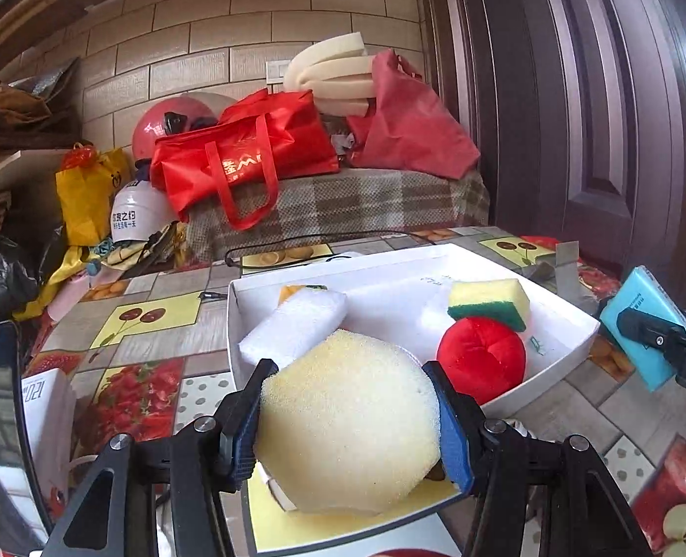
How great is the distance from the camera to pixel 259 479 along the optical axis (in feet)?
0.490

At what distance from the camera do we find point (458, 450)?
6.8 centimetres

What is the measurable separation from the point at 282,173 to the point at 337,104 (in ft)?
0.875

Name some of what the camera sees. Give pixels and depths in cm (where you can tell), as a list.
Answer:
- white tray (557,361)
- white foam block (293,324): 23.1 cm
- red plush (480,356): 17.5 cm
- round pale yellow sponge (350,425): 8.7 cm
- phone (5,416)
- yellow-green sponge (490,300): 20.2 cm

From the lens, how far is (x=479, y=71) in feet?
2.106

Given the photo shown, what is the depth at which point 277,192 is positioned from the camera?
1.833 feet

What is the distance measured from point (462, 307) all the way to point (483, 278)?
167 mm

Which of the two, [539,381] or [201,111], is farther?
[201,111]

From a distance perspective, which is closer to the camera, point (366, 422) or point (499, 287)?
point (366, 422)

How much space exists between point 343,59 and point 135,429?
78.1 cm

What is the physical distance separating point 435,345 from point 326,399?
19.2 centimetres

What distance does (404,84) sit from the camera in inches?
23.11

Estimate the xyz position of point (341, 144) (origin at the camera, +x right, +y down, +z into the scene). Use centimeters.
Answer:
(-0.5, -36.6, 77.2)

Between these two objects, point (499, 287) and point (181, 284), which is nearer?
point (499, 287)

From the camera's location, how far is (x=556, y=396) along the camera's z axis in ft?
0.611

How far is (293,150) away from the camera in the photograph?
22.63 inches

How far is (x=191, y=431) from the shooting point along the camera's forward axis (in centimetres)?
6.8

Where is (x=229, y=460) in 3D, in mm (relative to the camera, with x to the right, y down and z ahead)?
(-29, 46, 64)
